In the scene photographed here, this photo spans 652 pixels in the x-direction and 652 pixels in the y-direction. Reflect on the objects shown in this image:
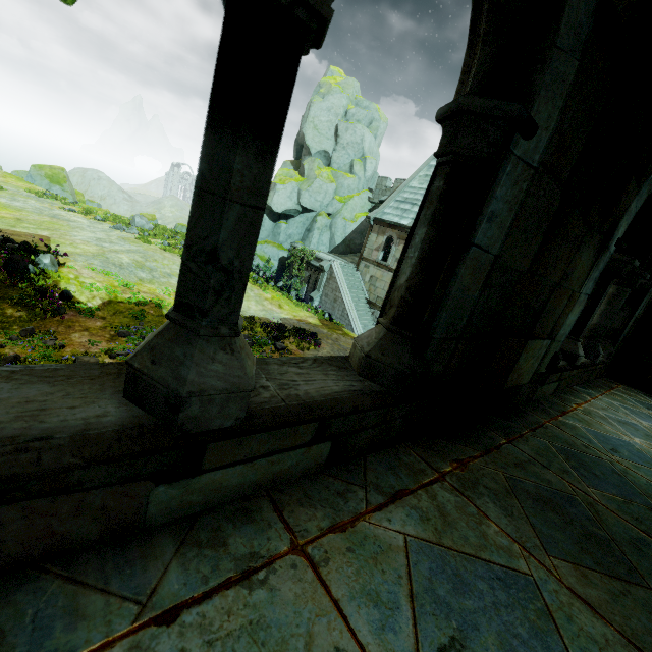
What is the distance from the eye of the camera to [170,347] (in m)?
0.86

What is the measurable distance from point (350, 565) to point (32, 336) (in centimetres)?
1339

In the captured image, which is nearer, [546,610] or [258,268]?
[546,610]

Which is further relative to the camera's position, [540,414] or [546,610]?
[540,414]

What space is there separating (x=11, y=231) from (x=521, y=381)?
22209 millimetres

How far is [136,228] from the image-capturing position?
2470 cm

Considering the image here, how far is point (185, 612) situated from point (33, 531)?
16.2 inches

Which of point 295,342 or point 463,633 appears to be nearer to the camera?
point 463,633

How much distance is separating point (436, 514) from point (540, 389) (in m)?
2.45

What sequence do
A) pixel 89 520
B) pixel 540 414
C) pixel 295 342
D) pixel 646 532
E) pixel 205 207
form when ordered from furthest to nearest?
pixel 295 342 → pixel 540 414 → pixel 646 532 → pixel 89 520 → pixel 205 207

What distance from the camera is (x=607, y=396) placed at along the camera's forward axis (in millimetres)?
4250

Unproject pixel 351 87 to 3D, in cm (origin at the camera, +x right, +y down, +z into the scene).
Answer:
(247, -2273, 3102)

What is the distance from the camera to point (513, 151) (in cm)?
126

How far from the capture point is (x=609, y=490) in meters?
1.99

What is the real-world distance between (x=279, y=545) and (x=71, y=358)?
11995 mm

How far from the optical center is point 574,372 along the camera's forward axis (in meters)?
3.83

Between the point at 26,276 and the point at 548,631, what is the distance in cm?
1570

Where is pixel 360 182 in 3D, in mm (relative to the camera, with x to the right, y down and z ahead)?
(3193, -13391, 30500)

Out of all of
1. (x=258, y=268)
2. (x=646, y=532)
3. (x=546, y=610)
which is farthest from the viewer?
(x=258, y=268)

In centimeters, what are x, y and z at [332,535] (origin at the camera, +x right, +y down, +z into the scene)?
(2, 72, 113)

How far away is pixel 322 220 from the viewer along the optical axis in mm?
29156

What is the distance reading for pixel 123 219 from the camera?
26844mm

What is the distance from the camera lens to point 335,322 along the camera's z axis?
23.0 m
